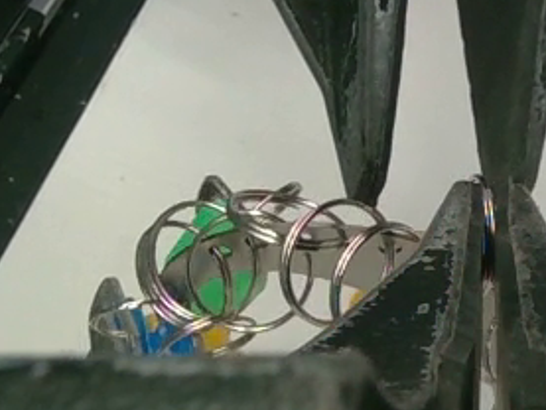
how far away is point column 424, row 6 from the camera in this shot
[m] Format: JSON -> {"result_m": 0.628}
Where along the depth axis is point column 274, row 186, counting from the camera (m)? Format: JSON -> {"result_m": 0.494}
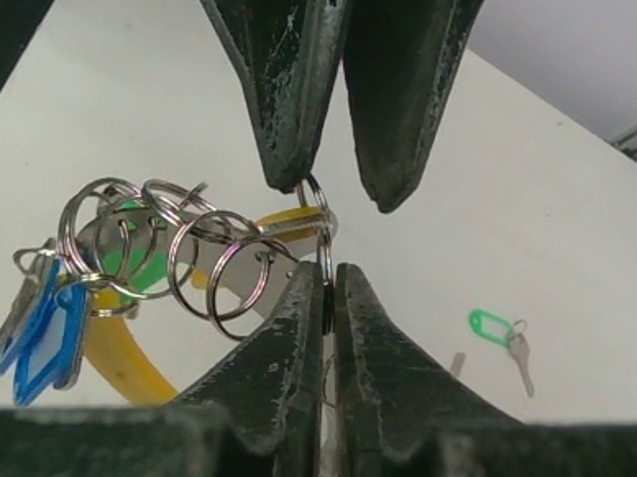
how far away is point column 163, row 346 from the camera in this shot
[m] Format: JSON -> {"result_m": 0.412}
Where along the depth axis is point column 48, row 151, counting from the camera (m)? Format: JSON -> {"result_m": 0.425}
